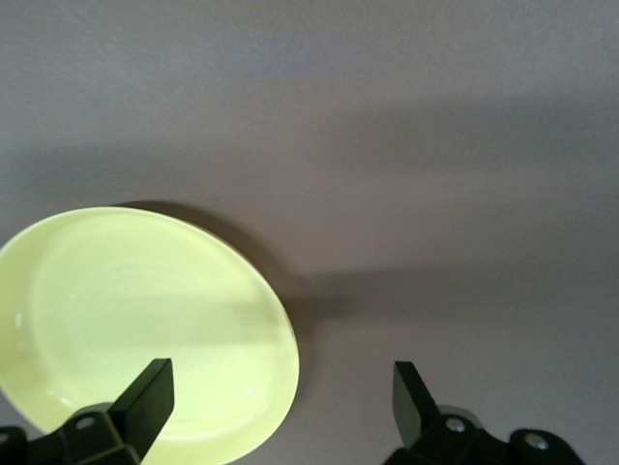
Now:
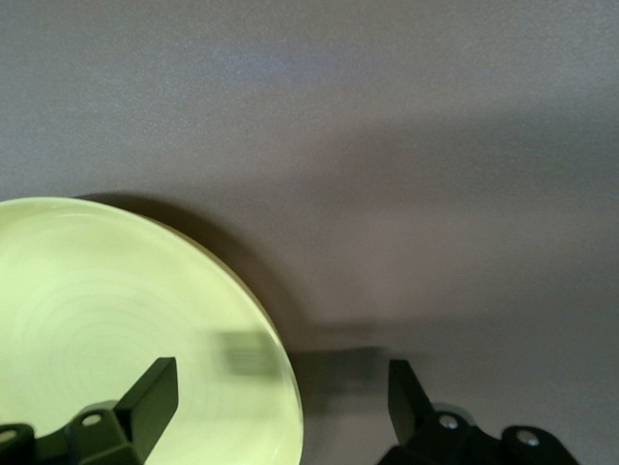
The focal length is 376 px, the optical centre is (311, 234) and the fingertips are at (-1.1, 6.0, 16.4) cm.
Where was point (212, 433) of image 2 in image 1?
[223, 371]
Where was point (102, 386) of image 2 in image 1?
[138, 344]
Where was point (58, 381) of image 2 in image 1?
[103, 342]
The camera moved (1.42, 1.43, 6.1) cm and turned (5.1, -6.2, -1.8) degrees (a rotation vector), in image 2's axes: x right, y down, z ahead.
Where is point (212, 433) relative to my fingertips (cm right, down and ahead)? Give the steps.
In image 1: (223, 371)
Lens distortion: small
With the camera's turn undone = (223, 371) rotated by (-5.1, 6.2, 1.8) degrees = (258, 405)
Parallax in x = 258 - 212 = 46 px
Pixels from centre = 258 - 311 = -53 px
Depth = (focal length × move right - pixels from centre × move ahead) / parallax = (376 × 1.42 - (-53) × 6.1) / 46 = (533.92 - (-323.3)) / 46 = 857.22 / 46 = 18.6 cm
Right of the camera ≈ -5.0 cm
Down from the camera ≈ 10.0 cm
Offset = (right, down, depth) - fingertips = (-5.0, 10.0, 18.6) - (-1.1, 6.0, 16.4) = (-3.9, 4.0, 2.2) cm
Between the fingers? no
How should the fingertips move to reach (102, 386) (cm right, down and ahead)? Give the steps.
In image 1: (138, 344)
Lens distortion: small
With the camera's turn undone = (138, 344) rotated by (-5.1, 6.2, 1.8) degrees = (177, 371)
Parallax in x = 177 - 102 = 75 px
Pixels from centre = 177 - 311 = -134 px
Depth = (focal length × move right - pixels from centre × move ahead) / parallax = (376 × 1.42 - (-134) × 6.1) / 75 = (533.92 - (-817.4)) / 75 = 1351.32 / 75 = 18.0 cm
Right of the camera ≈ -10.2 cm
Down from the camera ≈ 7.4 cm
Offset = (right, down, depth) - fingertips = (-10.2, 7.4, 18.0) - (-1.1, 6.0, 16.4) = (-9.1, 1.4, 1.6) cm
Between the fingers? no
